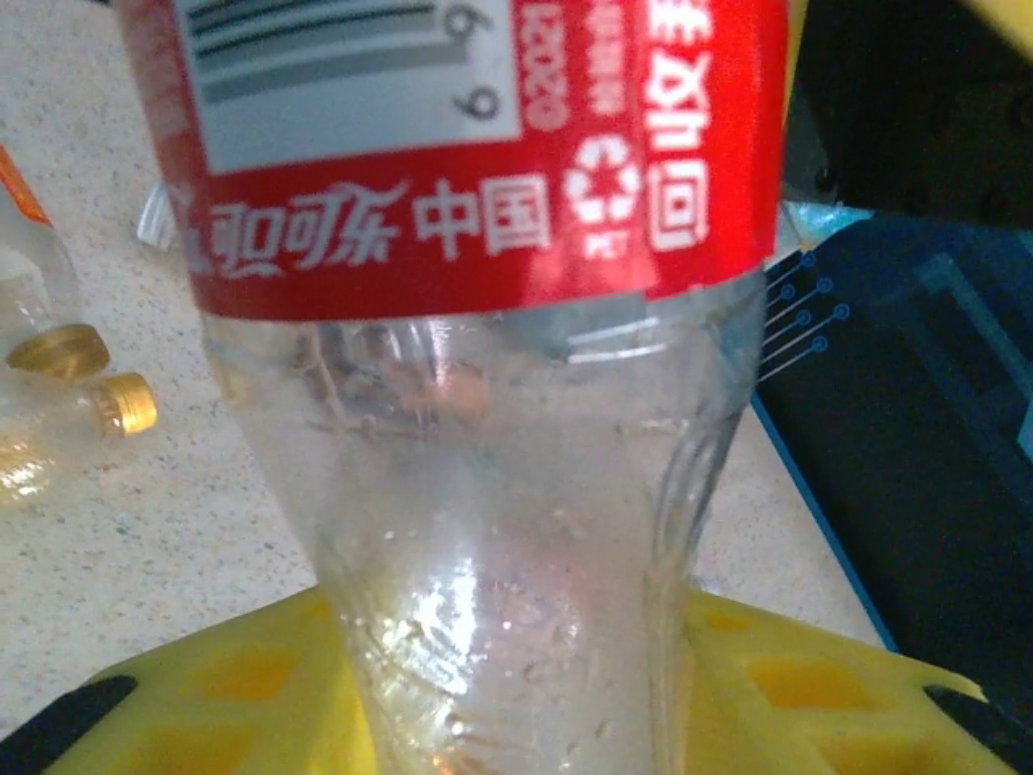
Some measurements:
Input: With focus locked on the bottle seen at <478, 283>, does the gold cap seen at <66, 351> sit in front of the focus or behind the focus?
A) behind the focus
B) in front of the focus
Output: A
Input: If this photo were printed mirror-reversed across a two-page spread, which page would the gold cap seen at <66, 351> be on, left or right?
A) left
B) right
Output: B
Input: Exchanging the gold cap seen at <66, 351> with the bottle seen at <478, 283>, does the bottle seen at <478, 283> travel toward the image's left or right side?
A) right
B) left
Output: B
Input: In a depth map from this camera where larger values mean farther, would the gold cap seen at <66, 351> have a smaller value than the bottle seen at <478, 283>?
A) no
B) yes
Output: A
